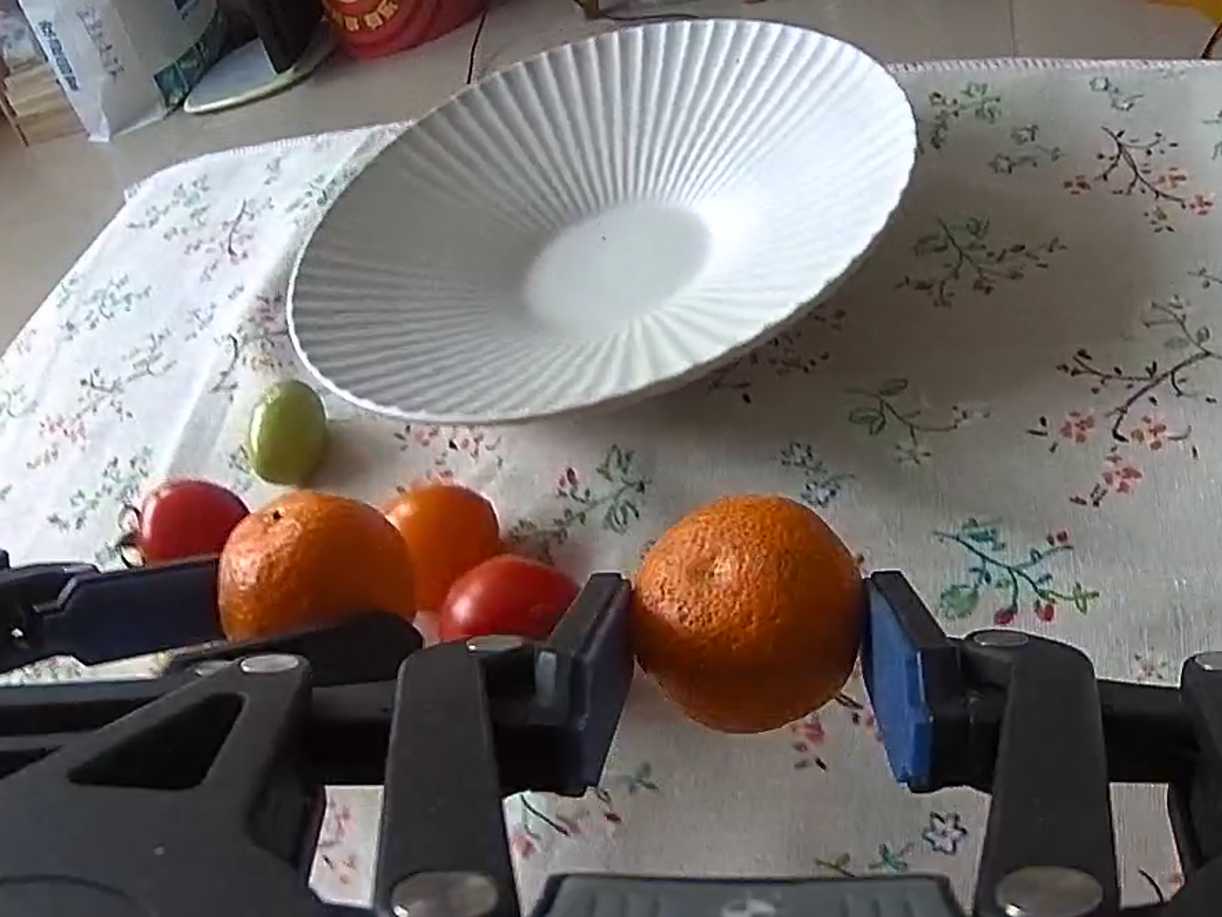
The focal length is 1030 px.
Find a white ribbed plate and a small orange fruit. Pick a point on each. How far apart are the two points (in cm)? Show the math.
White ribbed plate: at (633, 203), depth ≈ 36.6 cm
Small orange fruit: at (749, 601), depth ≈ 12.9 cm
Offset in the image plane ≈ 9.6 cm
Depth offset = 36.6 - 12.9 = 23.7 cm
Straight-line distance = sqrt(offset in the image plane^2 + depth offset^2) = sqrt(9.6^2 + 23.7^2) = 25.6 cm
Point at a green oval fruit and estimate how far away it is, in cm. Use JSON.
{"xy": [289, 426], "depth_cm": 30.2}
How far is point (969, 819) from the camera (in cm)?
19.8
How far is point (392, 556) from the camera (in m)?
0.19
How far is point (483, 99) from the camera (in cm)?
38.7
